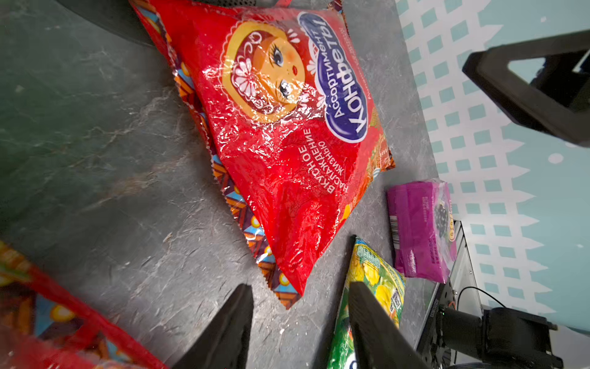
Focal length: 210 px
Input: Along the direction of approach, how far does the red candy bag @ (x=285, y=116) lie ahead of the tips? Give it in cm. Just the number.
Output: 11.5
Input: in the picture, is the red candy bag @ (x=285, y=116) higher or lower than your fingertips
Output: higher
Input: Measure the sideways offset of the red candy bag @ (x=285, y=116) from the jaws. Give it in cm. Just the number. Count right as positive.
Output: -1.0
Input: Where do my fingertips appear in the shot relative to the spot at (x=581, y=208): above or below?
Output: below
